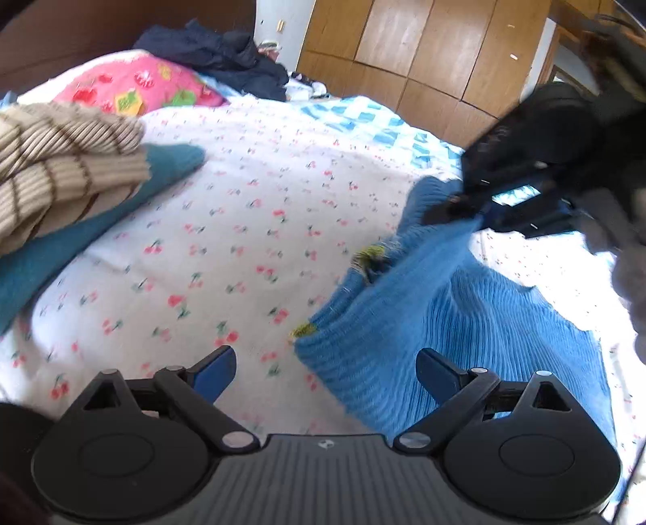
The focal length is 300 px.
which of the blue knit sweater at (x=464, y=322) and the surface at (x=206, y=391) does the camera see from farther away
Use a full sentence. Depth comparison of the blue knit sweater at (x=464, y=322) and the surface at (x=206, y=391): the farther is the blue knit sweater at (x=464, y=322).
I wonder if the surface at (x=287, y=273) is further away from the camera than the surface at (x=269, y=34). Return a boolean. False
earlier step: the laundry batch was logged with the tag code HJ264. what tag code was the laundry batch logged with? the laundry batch was logged with tag code HJ264.
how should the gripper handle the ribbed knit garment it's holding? grip it gently but firmly and move slowly so the knit doesn't stretch or snag.
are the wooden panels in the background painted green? no, the wooden panels are brown.
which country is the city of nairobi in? nairobi is in kenya.
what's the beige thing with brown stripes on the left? it looks like a folded piece of knitted fabric, maybe a sweater or blanket.
